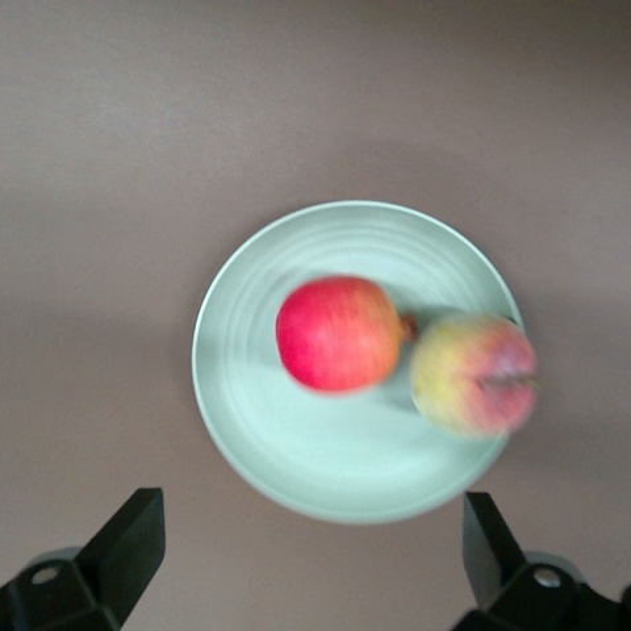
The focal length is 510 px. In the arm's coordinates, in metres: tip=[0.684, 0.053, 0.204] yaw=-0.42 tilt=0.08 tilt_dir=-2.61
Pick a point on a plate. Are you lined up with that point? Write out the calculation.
Plate: pixel (308, 473)
Spot straight below the gripper: (339, 390)
Gap right in the picture: about -0.030 m
Gap up in the picture: about -0.094 m
Picture right, in the arm's axes = (cos(yaw), sin(yaw)) = (cos(-0.42), sin(-0.42)) = (0.913, -0.408)
Picture up, in the arm's axes = (-sin(yaw), cos(yaw)) = (0.408, 0.913)
Move = gap right * picture right + gap up * picture up = -0.030 * (0.913, -0.408) + (-0.094) * (0.408, 0.913) = (-0.066, -0.074) m
Target = tip + move = (0.684, 0.053) + (-0.066, -0.074) = (0.618, -0.021) m
Distance to move = sqrt((-0.066)^2 + (-0.074)^2) = 0.099 m
Lined up (within 0.02 m)? 0.099 >= 0.02, so no
